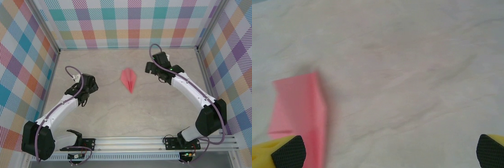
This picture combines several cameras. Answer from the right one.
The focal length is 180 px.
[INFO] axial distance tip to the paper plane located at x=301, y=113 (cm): 17.8
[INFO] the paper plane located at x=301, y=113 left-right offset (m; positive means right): -0.151
